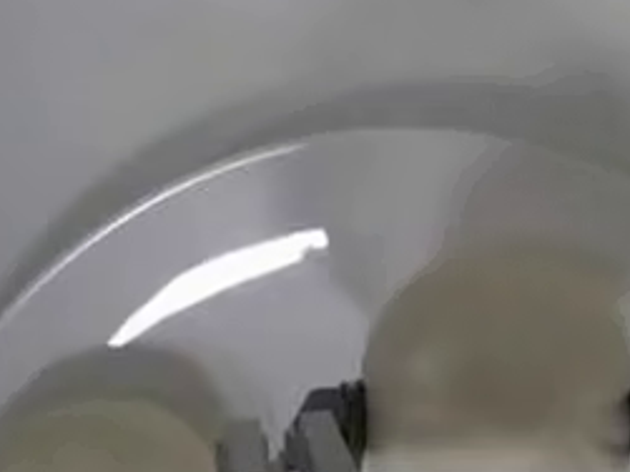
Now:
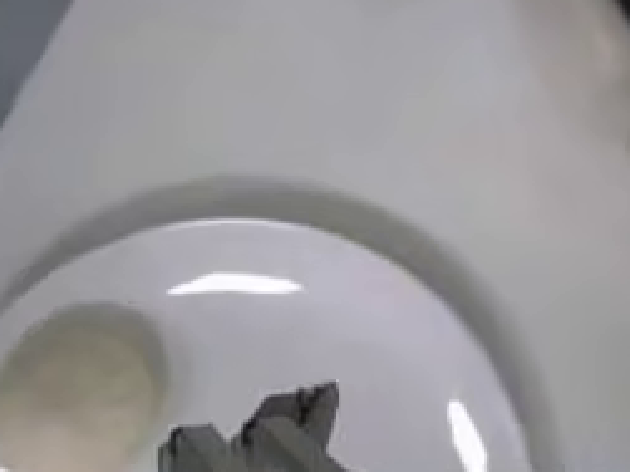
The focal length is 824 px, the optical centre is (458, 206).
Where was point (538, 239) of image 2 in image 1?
out of view
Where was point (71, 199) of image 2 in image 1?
[17, 198]
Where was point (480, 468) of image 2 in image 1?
out of view
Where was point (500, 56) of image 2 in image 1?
out of view
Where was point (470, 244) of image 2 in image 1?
out of view
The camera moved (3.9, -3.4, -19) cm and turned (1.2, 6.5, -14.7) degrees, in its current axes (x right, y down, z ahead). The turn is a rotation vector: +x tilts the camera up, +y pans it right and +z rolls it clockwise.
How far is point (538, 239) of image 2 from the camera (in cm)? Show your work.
Match in image 1: out of view, so can't triangulate
Depth ≈ 48.2 cm
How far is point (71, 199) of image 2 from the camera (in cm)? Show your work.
Match in image 1: (17, 198)
Lens distortion: small
With the camera's turn undone = (17, 198) rotated by (-1.2, -6.5, 14.7) degrees = (-94, 83)
Shift in x = -94 - 71 = -165 px
Pixels from centre = -94 - 458 = -552 px
Depth = (focal length · move right - pixels from centre · move ahead) / shift = (824 · 3.9 - (-552) · (-19)) / (-165) = (3213.6 - 10488) / (-165) = -7274.4 / (-165) = 44.1 cm
